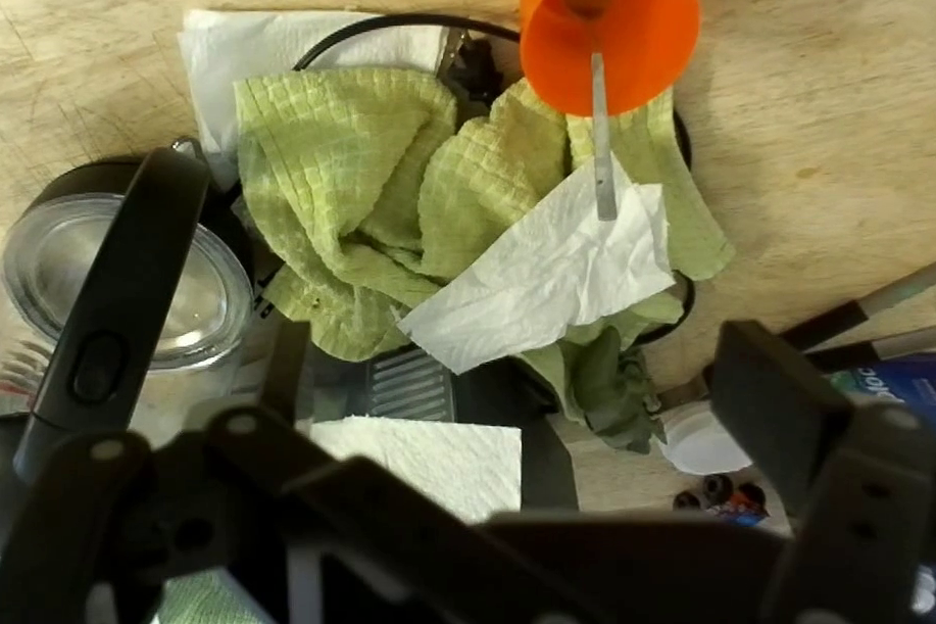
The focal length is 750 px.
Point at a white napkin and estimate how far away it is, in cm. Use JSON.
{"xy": [569, 269], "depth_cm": 43.0}
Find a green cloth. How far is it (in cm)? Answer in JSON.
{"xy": [383, 197], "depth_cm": 43.6}
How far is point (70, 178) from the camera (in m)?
0.446
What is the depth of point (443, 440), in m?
0.378
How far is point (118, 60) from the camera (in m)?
0.429
